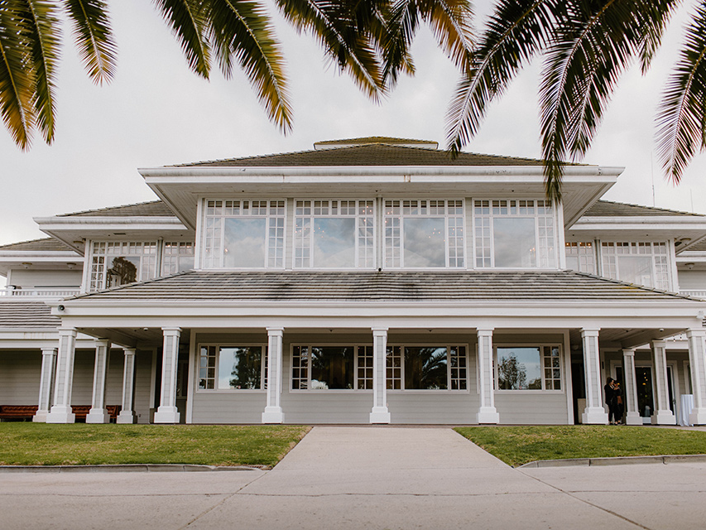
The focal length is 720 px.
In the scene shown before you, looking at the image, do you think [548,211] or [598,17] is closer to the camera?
[598,17]

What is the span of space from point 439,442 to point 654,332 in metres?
9.42

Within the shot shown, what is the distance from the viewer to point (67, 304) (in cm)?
1876

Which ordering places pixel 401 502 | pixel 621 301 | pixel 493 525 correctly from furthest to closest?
pixel 621 301 > pixel 401 502 > pixel 493 525

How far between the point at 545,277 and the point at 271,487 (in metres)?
13.7

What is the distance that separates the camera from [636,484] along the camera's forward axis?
837 centimetres

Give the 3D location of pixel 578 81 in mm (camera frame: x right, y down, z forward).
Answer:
(2296, -1870, 7264)

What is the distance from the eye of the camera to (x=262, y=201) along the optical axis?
71.4 ft

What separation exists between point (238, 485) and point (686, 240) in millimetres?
20895

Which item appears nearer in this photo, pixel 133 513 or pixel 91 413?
pixel 133 513

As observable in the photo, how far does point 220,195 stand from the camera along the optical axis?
21.7 meters

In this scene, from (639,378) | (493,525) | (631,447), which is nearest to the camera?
(493,525)

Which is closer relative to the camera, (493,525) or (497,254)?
(493,525)

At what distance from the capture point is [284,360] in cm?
2072

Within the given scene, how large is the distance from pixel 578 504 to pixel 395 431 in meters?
8.67

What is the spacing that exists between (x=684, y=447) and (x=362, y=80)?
26.3 ft

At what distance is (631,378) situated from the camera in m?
21.8

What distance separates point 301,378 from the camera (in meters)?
20.6

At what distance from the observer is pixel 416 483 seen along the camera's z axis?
8.84 metres

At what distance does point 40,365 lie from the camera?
2601 cm

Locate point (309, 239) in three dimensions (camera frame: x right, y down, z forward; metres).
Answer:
(-1.28, -0.75, 21.43)

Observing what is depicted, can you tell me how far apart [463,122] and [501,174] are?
13.2m

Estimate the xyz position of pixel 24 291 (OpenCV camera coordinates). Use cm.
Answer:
(-1207, 96, 2665)
